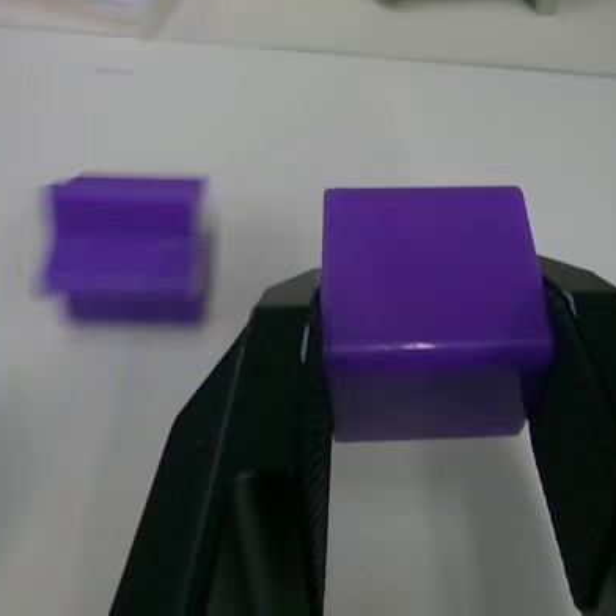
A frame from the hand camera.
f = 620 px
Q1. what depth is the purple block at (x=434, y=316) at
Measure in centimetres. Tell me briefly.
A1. From the viewpoint of this photo, the purple block at (x=434, y=316) is 7.7 cm away.

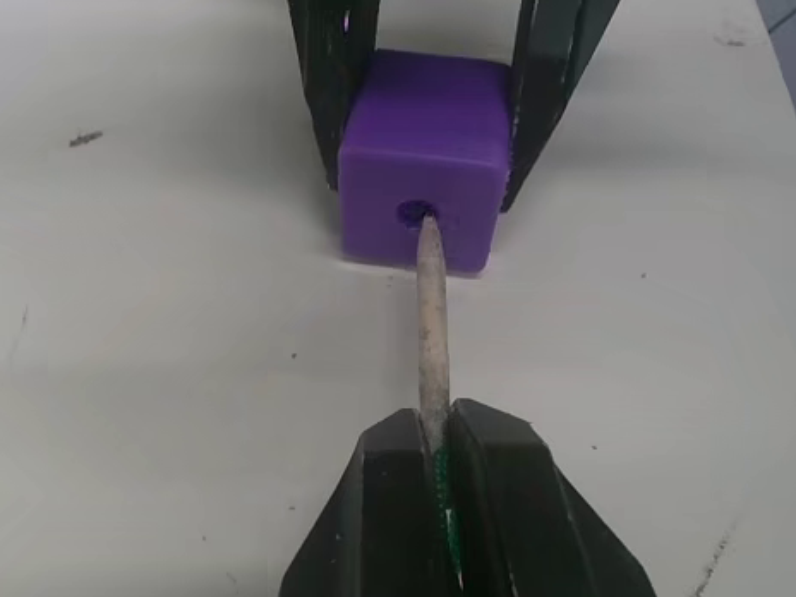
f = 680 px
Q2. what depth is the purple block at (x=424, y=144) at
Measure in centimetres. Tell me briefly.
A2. From the viewpoint of this photo, the purple block at (x=424, y=144) is 11.2 cm away.

